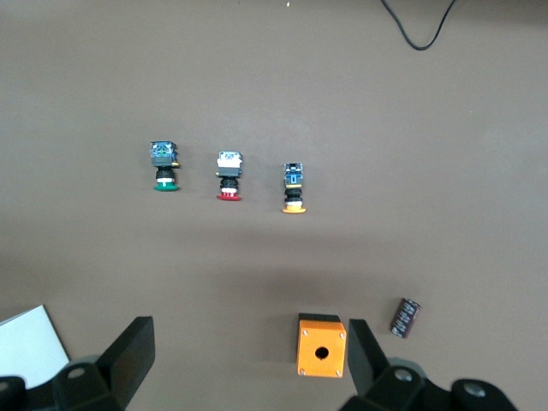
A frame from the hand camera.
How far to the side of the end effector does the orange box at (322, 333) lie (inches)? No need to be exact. Right: 3 inches
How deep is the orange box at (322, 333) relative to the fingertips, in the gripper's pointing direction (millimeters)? 340 millimeters
